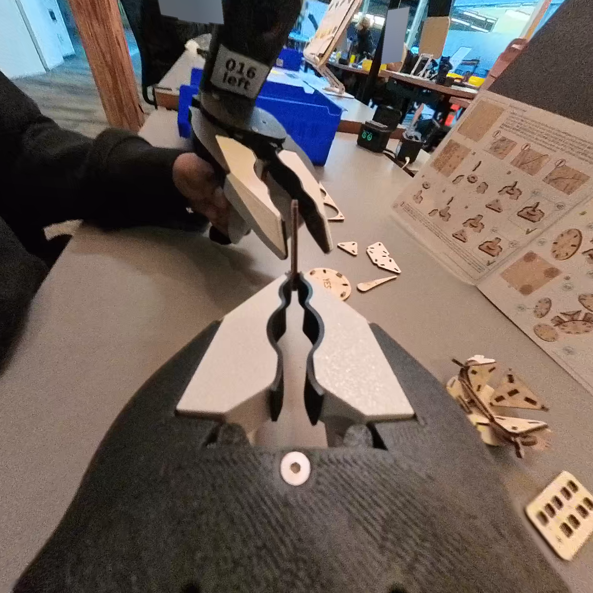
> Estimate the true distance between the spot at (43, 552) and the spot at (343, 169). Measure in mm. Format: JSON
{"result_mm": 613}
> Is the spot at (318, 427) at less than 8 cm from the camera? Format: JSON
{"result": false}
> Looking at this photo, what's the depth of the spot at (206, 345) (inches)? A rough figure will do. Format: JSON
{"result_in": 3}
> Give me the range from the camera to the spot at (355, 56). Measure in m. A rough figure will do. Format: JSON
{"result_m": 3.78}
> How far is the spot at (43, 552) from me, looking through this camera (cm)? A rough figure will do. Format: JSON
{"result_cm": 4}
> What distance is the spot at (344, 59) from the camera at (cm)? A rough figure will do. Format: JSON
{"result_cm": 376}
